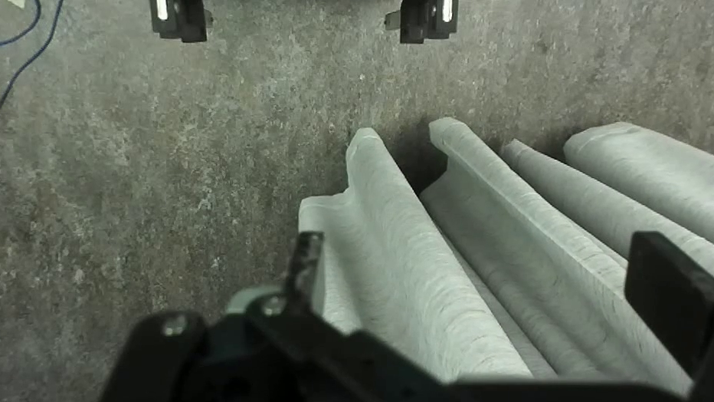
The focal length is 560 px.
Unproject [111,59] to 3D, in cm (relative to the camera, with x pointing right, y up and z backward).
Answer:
(-57.1, 33.0, -130.3)

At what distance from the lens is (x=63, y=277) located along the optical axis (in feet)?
4.774

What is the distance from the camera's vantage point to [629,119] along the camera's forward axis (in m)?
1.509

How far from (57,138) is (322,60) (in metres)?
0.659

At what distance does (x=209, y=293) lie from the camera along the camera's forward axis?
4.979ft

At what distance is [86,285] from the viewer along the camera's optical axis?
1.470 metres

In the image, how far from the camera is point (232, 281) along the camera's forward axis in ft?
4.973

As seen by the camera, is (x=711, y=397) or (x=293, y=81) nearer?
(x=711, y=397)

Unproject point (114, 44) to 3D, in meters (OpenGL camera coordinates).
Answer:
(-0.560, 0.363, -1.293)

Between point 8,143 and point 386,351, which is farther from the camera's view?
point 8,143

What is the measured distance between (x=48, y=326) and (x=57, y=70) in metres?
0.667

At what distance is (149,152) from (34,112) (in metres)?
0.268

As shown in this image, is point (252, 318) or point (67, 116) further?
point (67, 116)

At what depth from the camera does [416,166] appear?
1.478m

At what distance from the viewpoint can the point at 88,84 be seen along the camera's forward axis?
4.316 ft

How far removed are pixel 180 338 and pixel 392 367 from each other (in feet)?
0.134

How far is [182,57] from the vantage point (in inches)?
52.07
